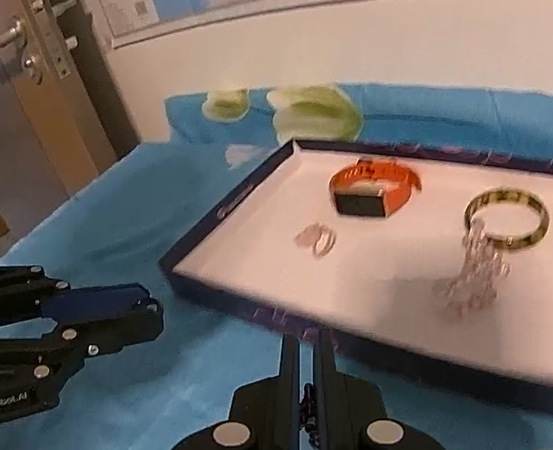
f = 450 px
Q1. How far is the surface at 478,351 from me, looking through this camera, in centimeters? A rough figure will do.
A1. 22 cm

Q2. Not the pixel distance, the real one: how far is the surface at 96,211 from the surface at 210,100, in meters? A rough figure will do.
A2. 0.22 m

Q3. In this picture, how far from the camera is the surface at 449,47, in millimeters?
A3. 374 mm

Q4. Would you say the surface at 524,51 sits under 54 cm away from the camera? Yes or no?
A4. yes

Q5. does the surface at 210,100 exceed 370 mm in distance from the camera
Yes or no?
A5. yes

